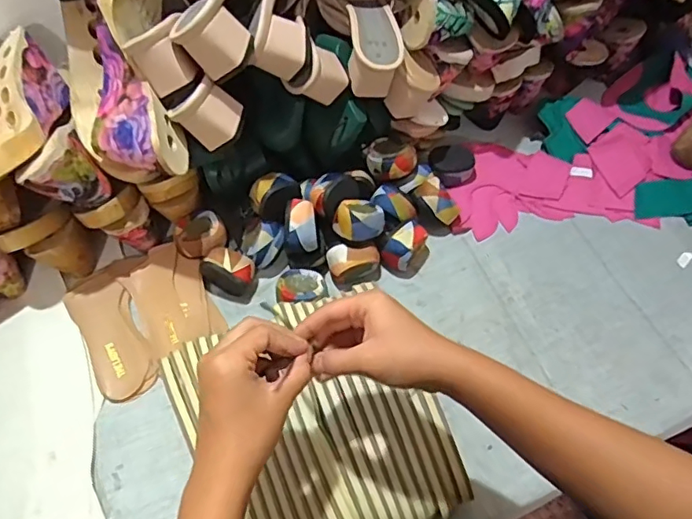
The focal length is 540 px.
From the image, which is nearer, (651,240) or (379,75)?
(379,75)

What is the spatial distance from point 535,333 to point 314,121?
362mm

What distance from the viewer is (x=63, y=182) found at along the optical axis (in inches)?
21.27

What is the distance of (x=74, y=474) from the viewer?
21.52 inches

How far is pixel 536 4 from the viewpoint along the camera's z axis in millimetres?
628

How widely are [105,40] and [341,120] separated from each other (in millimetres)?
266

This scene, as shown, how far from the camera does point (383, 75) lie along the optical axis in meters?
0.600

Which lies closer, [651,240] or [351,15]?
[351,15]

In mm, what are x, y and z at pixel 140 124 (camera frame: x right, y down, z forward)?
(-198, -130, 518)

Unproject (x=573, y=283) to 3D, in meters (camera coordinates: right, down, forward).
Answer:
(0.281, 0.030, 0.665)

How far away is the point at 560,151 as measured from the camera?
75.0 cm

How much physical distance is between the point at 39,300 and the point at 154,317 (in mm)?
147

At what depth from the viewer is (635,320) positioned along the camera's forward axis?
0.623 meters

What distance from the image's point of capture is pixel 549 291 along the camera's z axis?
0.653m

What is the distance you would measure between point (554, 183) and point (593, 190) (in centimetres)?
5.3

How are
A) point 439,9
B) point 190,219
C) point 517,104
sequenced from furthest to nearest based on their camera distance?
point 517,104
point 190,219
point 439,9

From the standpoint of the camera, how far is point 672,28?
0.775 metres

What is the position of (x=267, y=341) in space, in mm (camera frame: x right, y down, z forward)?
(-54, 57, 373)

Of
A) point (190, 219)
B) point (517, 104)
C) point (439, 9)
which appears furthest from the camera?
point (517, 104)

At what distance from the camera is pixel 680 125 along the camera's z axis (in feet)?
2.509

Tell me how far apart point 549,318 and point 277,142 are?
1.259 feet

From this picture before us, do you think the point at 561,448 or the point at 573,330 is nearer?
the point at 561,448

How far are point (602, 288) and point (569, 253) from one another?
0.059 meters
